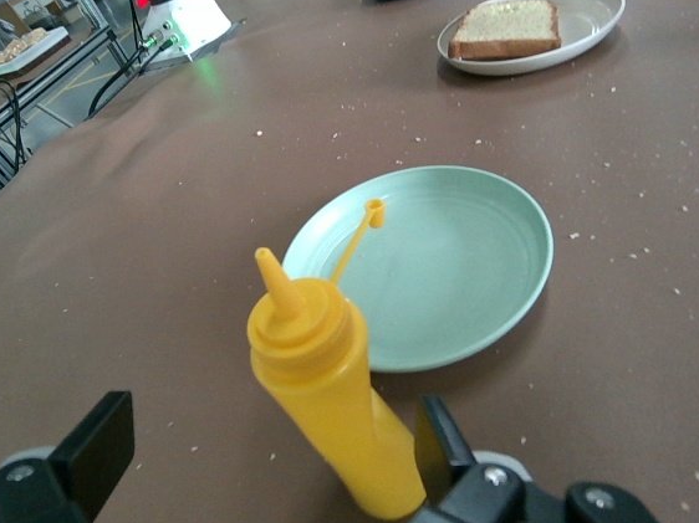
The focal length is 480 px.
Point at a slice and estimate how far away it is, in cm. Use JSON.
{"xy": [519, 27], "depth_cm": 53.7}
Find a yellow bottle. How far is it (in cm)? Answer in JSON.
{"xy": [309, 333], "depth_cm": 16.3}
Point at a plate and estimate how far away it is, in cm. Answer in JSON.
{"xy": [454, 267], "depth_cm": 35.4}
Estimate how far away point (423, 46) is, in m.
0.667
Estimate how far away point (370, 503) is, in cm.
23.8
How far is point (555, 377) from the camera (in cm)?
27.4
